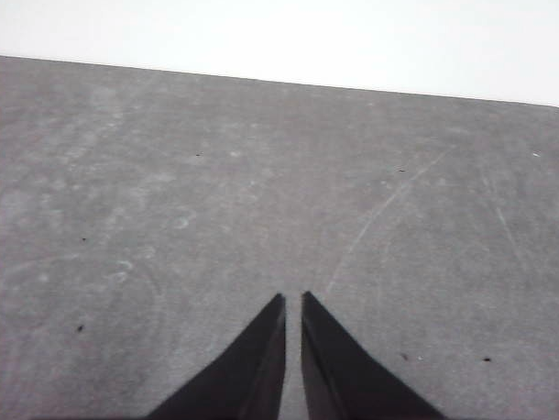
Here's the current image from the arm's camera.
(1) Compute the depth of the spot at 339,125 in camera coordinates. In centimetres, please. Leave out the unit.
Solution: 54.9
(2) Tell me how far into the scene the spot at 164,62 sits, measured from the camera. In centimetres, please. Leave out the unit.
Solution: 67.2
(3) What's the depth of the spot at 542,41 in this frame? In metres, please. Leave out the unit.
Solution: 0.623
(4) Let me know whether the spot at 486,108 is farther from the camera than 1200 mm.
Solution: No
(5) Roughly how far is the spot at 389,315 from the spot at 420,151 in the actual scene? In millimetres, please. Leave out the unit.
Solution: 280
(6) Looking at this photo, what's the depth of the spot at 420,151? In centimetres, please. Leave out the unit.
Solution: 49.9
